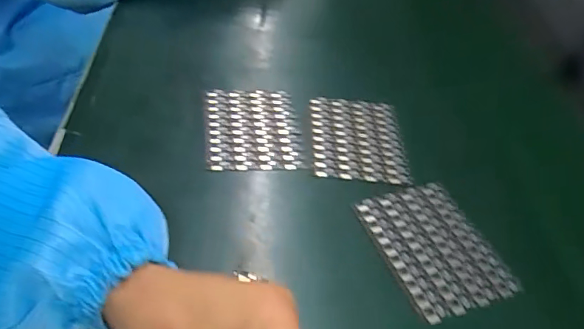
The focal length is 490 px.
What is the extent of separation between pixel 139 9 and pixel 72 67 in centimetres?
23.5

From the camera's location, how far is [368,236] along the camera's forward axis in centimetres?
36.4

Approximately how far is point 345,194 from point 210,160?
4.37 inches

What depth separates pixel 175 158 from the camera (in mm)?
396

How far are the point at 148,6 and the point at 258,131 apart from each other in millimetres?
252

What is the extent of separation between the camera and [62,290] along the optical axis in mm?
218

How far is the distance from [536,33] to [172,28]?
4.812ft

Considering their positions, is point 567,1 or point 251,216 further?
point 567,1

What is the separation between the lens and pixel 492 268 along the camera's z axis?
363mm

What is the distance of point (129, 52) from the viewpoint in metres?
0.493

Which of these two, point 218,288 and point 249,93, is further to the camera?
point 249,93

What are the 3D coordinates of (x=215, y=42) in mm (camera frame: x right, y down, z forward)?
(-84, -133, 519)

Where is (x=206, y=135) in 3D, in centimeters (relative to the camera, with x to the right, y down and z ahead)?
(-7.4, -2.5, 41.2)

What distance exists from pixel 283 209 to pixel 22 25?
550 mm

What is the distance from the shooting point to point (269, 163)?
0.400m

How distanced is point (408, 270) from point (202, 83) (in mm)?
254

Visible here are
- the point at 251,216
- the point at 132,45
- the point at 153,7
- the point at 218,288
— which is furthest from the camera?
the point at 153,7

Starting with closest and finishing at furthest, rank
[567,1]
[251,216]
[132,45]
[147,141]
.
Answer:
[251,216]
[147,141]
[132,45]
[567,1]

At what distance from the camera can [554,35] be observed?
1.600 meters

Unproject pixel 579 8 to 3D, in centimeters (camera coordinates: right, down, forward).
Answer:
(87.3, -47.9, 154.4)

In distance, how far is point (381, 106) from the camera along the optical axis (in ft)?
1.532

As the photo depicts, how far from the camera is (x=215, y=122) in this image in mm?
422

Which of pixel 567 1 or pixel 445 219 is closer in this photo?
pixel 445 219
